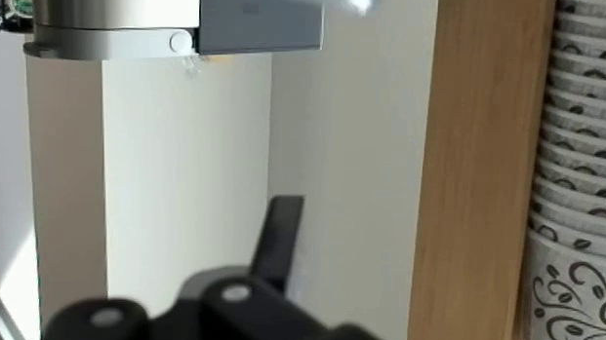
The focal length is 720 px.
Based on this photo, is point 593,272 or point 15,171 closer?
point 593,272

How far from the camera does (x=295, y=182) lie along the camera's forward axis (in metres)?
1.975

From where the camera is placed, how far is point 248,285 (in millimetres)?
114

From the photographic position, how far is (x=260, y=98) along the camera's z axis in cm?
206.0

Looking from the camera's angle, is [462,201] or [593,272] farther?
[462,201]

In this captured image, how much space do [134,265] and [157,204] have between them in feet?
0.603

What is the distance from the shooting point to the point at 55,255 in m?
2.365

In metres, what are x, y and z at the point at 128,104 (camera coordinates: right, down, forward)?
(-0.441, -0.169, 1.862)

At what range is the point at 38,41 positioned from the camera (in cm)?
82.8

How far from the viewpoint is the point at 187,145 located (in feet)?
6.522

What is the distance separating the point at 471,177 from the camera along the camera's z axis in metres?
0.400

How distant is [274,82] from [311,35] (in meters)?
1.021

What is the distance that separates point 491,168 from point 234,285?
29.5 cm

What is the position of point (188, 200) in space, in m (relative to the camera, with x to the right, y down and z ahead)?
(-0.315, 0.082, 2.047)

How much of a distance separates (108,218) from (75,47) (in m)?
1.201

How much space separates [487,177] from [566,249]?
0.827 ft

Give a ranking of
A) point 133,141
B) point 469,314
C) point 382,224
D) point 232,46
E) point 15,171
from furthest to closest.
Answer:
point 15,171
point 133,141
point 382,224
point 232,46
point 469,314

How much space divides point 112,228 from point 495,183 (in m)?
1.692

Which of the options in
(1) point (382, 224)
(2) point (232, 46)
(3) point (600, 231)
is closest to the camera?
(3) point (600, 231)

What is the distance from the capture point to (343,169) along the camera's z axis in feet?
5.805

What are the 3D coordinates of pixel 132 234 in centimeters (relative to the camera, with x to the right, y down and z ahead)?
(-45.6, 17.1, 199.4)

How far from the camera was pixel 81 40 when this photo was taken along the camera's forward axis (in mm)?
797

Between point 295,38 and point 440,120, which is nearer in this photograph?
point 440,120
